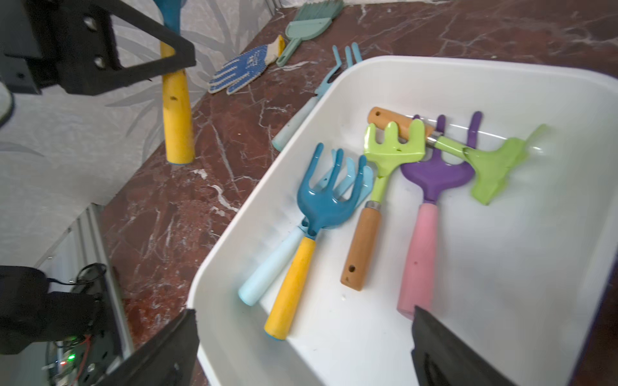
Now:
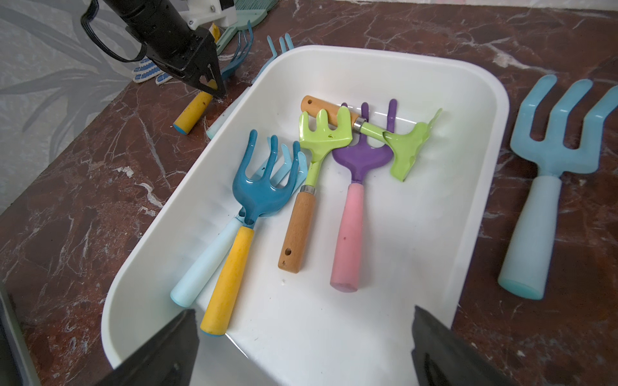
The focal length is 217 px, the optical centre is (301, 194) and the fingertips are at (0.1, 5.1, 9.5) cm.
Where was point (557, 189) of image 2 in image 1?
out of view
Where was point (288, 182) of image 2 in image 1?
[351, 195]
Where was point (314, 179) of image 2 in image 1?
[381, 194]
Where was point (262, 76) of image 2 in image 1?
[331, 90]
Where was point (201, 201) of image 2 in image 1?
[268, 209]
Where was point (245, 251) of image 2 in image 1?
[307, 261]
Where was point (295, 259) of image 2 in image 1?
[359, 277]
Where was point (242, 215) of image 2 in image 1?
[305, 225]
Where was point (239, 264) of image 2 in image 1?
[301, 273]
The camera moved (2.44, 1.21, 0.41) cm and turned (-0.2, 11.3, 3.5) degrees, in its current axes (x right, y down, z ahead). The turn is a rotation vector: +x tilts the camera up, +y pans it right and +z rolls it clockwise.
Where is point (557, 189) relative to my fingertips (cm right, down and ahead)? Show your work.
In image 1: out of view, so can't triangulate
Depth ≈ 18.8 cm
Right of the camera = (x - centre x) · depth / focal length = (557 - 301) · 18.8 / 217 = 22.2 cm
Down from the camera = (y - centre y) · depth / focal length = (189 - 194) · 18.8 / 217 = -0.4 cm
Offset = (right, down, depth) - fingertips = (22.2, -0.4, 18.8) - (0.1, 5.1, 9.5) = (22.1, -5.5, 9.3) cm
Would the fingertips close on that exact spot? no
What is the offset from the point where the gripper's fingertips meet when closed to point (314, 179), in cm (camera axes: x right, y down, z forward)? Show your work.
In image 1: (381, 194)
Lens distortion: small
With the camera's turn undone = (381, 194) rotated by (0.2, -11.3, -3.5) degrees = (335, 190)
Disparity in x = 335 - 314 = 21 px
Pixels from centre = 335 - 301 = 34 px
Depth = (focal length · move right - pixels from centre · move ahead) / disparity = (217 · 2.44 - 34 · 0.41) / 21 = (529.48 - 13.94) / 21 = 515.54 / 21 = 24.5 cm
Right of the camera = (x - centre x) · depth / focal length = (314 - 301) · 24.5 / 217 = 1.5 cm
Down from the camera = (y - centre y) · depth / focal length = (179 - 194) · 24.5 / 217 = -1.7 cm
Offset = (right, down, depth) - fingertips = (1.5, -1.7, 24.5) - (0.1, 5.1, 9.5) = (1.4, -6.8, 15.0) cm
Would the fingertips close on that exact spot? no
